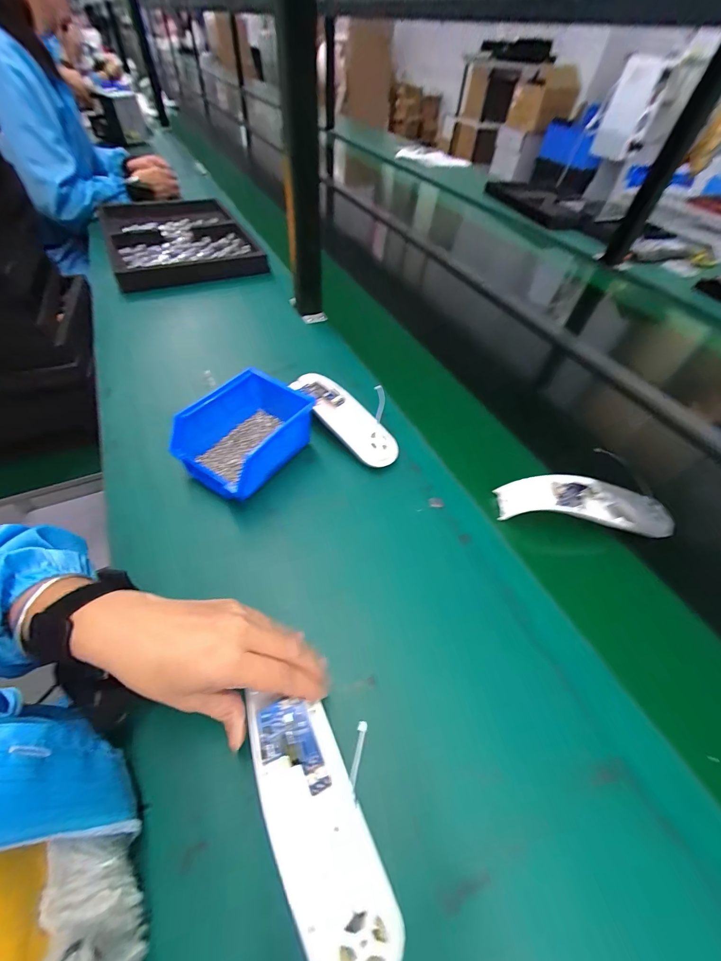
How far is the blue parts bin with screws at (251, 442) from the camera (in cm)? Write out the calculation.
Opposite edges: (191, 477), (289, 387)
Actual span ~ 15.9 cm
Apparent span = sqrt((289 - 191)**2 + (477 - 387)**2) = 133 px
Focal length ~ 350 px
Distance = focal length * actual span / apparent span = 350 * 15.9 / 133 = 41.8 cm
